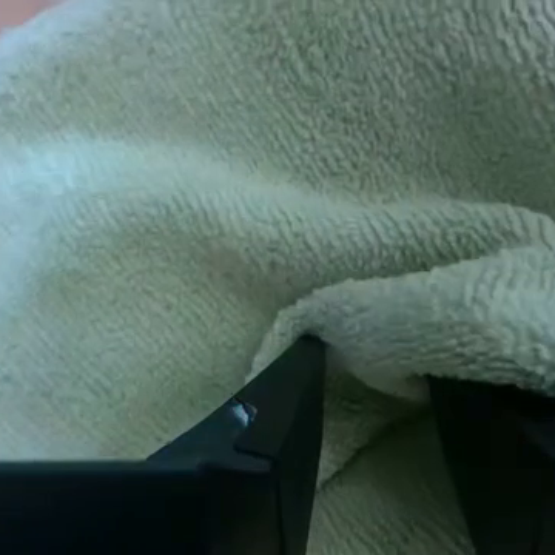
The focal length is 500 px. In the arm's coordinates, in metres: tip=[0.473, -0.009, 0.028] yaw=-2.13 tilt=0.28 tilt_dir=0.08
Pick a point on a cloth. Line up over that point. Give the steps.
Cloth: at (444, 182)
Spot straight below the gripper: (390, 359)
Offset right in the picture ≈ 0.011 m
Offset up in the picture ≈ 0.037 m
Picture right, in the arm's axes = (cos(yaw), sin(yaw)) = (cos(-2.13), sin(-2.13)) = (-0.531, -0.848)
Picture up, in the arm's axes = (-sin(yaw), cos(yaw)) = (0.848, -0.531)
Move = offset right × picture right + offset up × picture up = 0.011 × (-0.531, -0.848) + 0.037 × (0.848, -0.531) = (0.026, -0.029) m
New position = tip + move = (0.473, -0.009) + (0.026, -0.029) = (0.499, -0.038) m
Length of the move = √(0.026² + (-0.029)²) = 0.039 m
Already lined up (within 0.02 m)? 0.039 ≥ 0.02, so no
